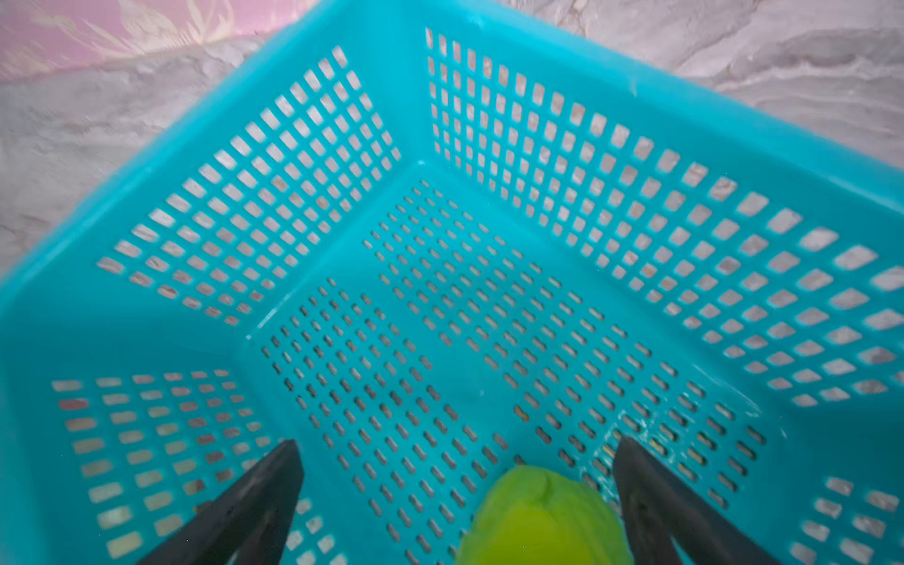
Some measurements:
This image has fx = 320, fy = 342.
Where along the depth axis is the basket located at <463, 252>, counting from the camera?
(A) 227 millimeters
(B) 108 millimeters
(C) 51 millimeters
A

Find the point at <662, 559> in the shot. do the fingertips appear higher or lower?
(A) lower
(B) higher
B

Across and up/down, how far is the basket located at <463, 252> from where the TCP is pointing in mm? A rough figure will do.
Right by 6 millimeters, up by 2 millimeters

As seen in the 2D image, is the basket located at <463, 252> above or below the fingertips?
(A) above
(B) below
A

